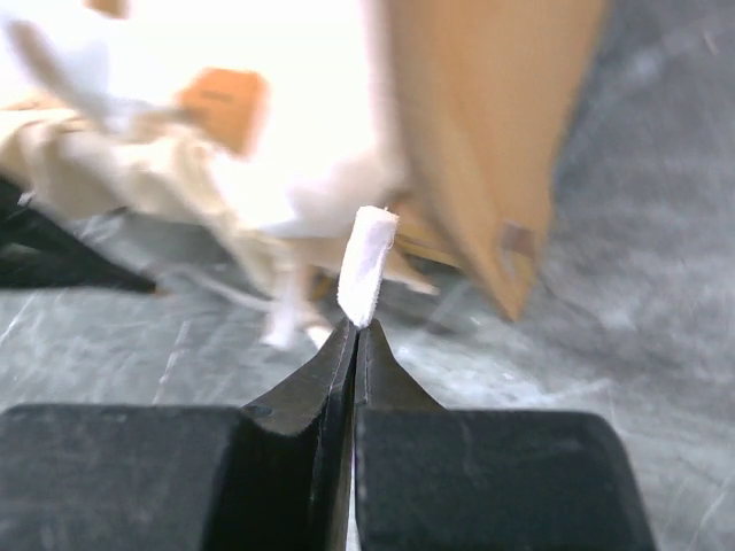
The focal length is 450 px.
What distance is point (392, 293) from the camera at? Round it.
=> 26 centimeters
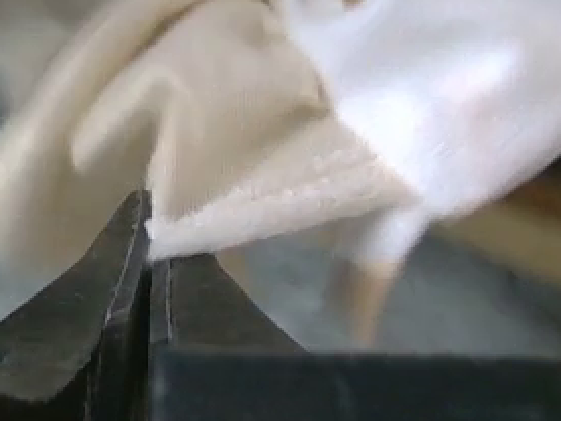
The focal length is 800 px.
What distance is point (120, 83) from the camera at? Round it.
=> 15 centimeters
